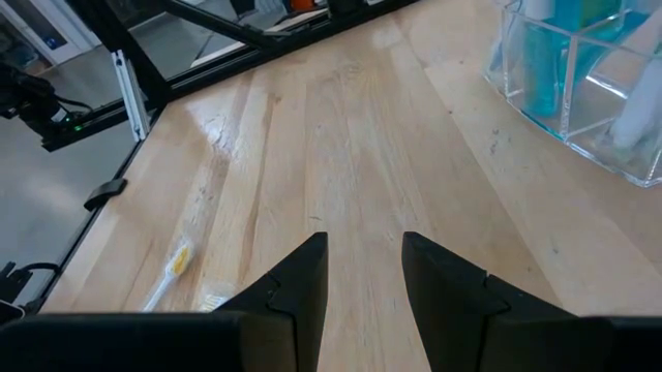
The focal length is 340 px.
If the robot collected items in top-down order as shown in the photo, which of the white cap near [541, 14] or the blue-bristled toothbrush near [176, 268] would be collected later? Answer: The blue-bristled toothbrush
Picture a shutter sliding down over the image from the top. Which gets covered first: the white cap near [541, 14] or the blue-bristled toothbrush near [176, 268]? Answer: The white cap
Were the white cap near [541, 14] and the blue-bristled toothbrush near [176, 268] swapped, would the camera then see the white cap near [541, 14] to the left or right of the blue-bristled toothbrush near [176, 268]? Answer: Left
If a flashlight at the blue-bristled toothbrush near [176, 268] were aimed straight at the white cap near [541, 14], which way across the photo would its beam point, left or right? Answer: Right
